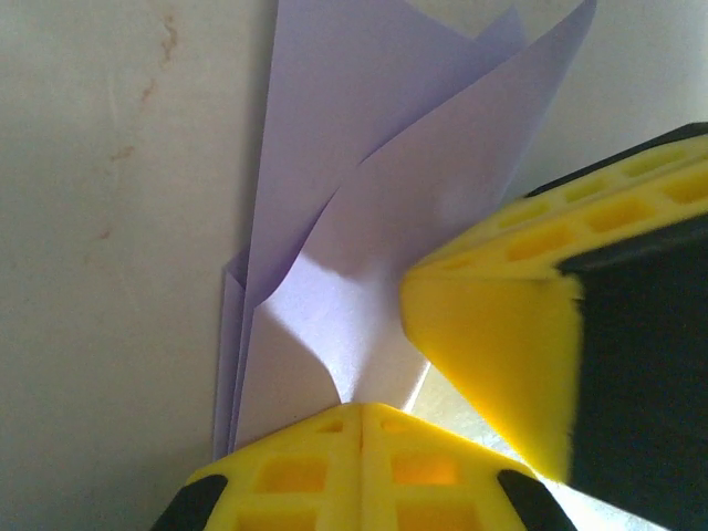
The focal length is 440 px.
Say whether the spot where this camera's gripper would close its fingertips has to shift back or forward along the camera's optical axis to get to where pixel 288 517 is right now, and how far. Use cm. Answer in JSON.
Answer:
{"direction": "back", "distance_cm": 3.5}

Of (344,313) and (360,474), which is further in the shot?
(344,313)

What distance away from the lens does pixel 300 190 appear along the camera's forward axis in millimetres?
81

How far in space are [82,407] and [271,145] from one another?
5.1 cm

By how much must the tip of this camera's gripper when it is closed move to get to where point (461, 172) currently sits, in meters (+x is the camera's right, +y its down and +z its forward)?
(0.024, -0.057, 0.010)

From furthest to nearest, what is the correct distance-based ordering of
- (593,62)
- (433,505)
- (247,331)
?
(593,62), (247,331), (433,505)

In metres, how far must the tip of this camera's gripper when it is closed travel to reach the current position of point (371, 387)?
0.008

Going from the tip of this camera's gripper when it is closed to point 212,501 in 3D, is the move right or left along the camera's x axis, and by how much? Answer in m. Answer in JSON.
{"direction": "left", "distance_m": 0.020}

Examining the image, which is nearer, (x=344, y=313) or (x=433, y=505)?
(x=433, y=505)

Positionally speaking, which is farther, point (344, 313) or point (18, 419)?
point (344, 313)

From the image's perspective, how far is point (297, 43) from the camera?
7.7cm

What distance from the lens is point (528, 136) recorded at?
0.12 m

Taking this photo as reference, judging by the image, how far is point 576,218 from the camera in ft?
0.23

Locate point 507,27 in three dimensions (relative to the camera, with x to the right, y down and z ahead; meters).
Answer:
(0.039, -0.060, 0.109)

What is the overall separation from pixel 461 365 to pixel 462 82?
0.07m

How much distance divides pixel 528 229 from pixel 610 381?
29 mm

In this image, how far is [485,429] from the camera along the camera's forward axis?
0.12m

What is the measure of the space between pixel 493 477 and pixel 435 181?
6.2 centimetres

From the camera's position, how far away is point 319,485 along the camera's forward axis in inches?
2.75

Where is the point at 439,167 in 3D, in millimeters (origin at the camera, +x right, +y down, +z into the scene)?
(19, -22, 99)

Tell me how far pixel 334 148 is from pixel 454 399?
0.07m

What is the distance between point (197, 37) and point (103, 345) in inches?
1.95

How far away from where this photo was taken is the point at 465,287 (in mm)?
71

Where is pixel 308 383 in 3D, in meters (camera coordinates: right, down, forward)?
(-0.009, 0.024, 0.087)

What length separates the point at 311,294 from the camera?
0.09 m

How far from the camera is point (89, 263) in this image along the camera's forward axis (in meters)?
0.06

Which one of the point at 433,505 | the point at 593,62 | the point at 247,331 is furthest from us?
the point at 593,62
